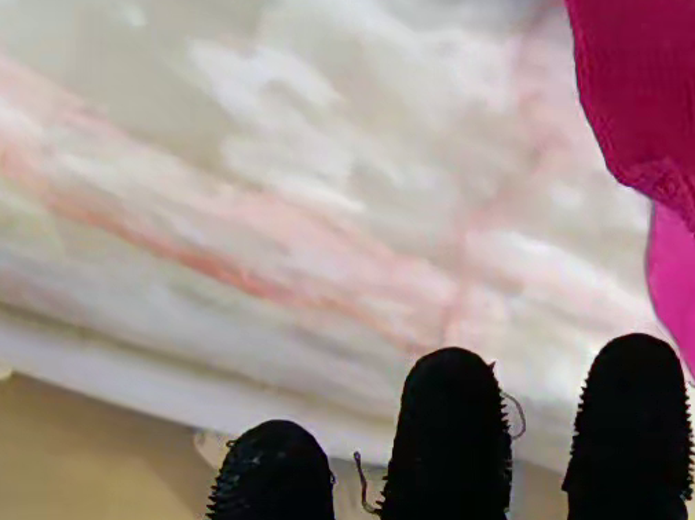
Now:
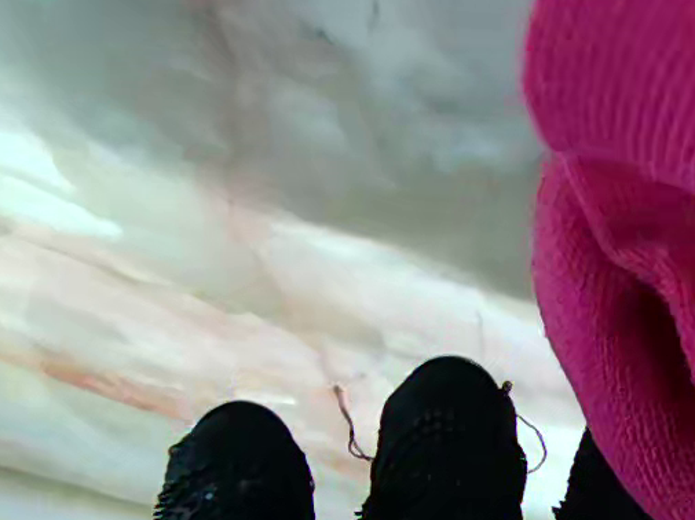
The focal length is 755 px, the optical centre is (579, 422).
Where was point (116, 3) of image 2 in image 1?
[469, 126]
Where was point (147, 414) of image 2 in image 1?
[247, 293]
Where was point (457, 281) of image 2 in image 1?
[598, 265]
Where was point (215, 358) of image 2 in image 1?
[358, 271]
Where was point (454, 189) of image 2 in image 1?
[629, 230]
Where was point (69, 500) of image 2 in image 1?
[91, 342]
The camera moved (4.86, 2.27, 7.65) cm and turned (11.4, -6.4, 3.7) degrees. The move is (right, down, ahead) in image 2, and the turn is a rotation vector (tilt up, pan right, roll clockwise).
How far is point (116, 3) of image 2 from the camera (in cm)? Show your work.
Same point in image 1: (469, 126)
Lens distortion: small
With the camera's turn undone = (469, 126) rotated by (-11.4, 6.4, -3.7) degrees = (545, 295)
Parallax in x = 545 − 116 = 429 px
Pixels from centre = 545 − 579 = -34 px
Depth = (focal length × move right − pixels from centre × move ahead) ÷ parallax = (755 × 4.86 − (-34) × 7.65) ÷ 429 = (3669.3 − (-260.1)) ÷ 429 = 3929.4 ÷ 429 = 9.2 cm
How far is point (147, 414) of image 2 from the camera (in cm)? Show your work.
Same point in image 1: (247, 293)
Lens distortion: small
With the camera's turn undone = (247, 293) rotated by (-11.4, 6.4, -3.7) degrees = (344, 465)
Parallax in x = 344 − 147 = 197 px
Pixels from centre = 344 − 579 = -235 px
Depth = (focal length × move right − pixels from centre × move ahead) ÷ parallax = (755 × 4.86 − (-235) × 7.65) ÷ 197 = (3669.3 − (-1797.75)) ÷ 197 = 5467.05 ÷ 197 = 27.8 cm
